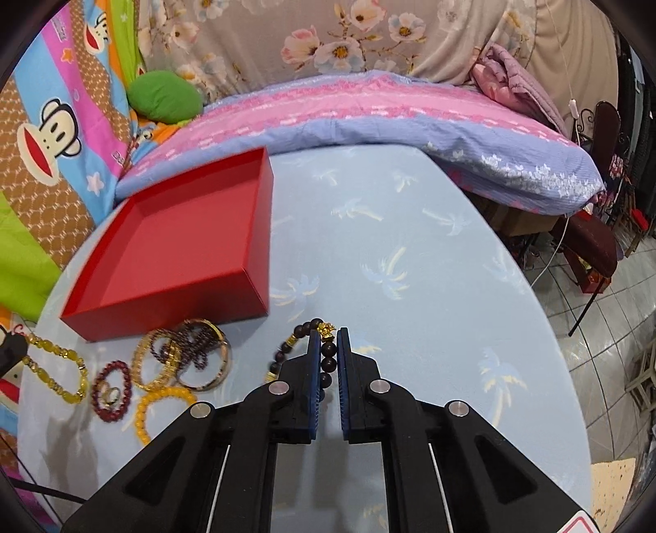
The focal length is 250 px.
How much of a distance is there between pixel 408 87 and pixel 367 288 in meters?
0.977

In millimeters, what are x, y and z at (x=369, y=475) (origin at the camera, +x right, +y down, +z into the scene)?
(22, 110, 107)

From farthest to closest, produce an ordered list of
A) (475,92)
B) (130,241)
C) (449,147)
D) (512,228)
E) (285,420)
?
(475,92)
(512,228)
(449,147)
(130,241)
(285,420)

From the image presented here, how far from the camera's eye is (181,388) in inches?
5.87

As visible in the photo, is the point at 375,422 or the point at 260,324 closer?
the point at 375,422

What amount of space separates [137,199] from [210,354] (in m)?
0.320

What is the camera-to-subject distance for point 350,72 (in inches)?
34.81

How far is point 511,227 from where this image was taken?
0.501 m

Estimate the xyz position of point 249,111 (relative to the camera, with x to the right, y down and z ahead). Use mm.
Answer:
(-242, -498, 625)

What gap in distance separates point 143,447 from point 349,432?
0.569ft

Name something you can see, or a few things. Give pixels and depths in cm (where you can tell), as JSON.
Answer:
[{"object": "green cushion", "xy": [163, 96], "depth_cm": 61.6}, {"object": "orange bead bracelet", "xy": [163, 403]}, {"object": "tiled floor", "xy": [606, 308]}]

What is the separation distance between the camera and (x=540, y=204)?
1.261 ft

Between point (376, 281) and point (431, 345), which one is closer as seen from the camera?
point (431, 345)

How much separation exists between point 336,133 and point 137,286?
37.5 cm

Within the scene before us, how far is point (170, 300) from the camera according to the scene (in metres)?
0.156

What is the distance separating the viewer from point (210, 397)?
0.148 metres

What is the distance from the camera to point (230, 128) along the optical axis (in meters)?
0.512

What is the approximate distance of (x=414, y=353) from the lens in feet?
0.505
